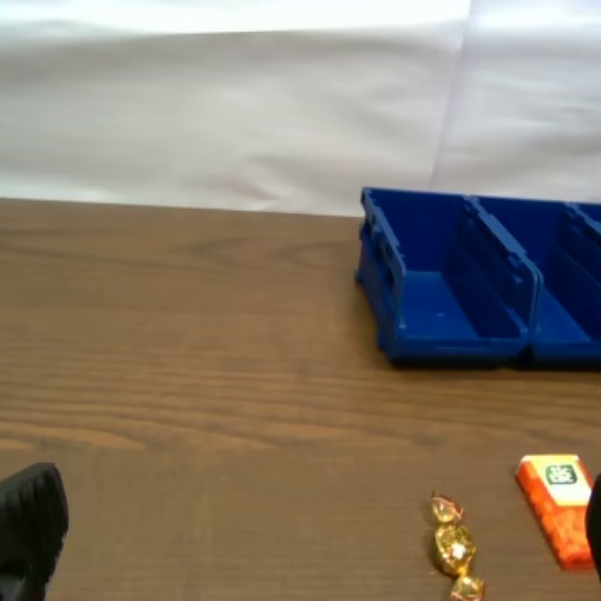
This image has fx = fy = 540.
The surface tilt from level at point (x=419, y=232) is 89°.
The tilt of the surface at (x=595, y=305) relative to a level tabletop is 89°.
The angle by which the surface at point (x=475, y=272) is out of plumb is 4°.
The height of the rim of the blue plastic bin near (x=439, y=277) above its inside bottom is 3.1 inches.
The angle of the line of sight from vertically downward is 58°.
